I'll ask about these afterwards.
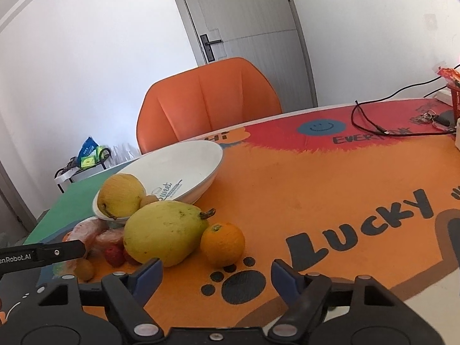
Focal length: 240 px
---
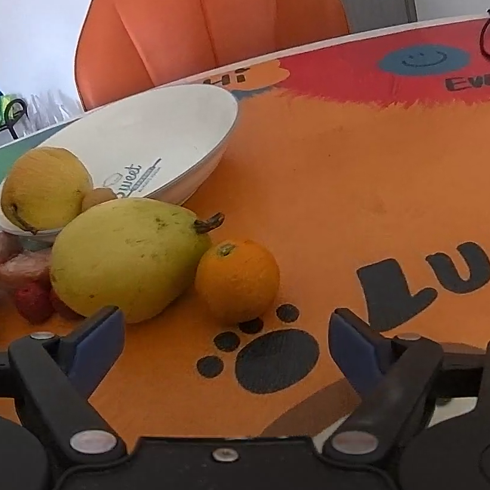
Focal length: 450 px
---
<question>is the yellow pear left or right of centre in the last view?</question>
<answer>Left.</answer>
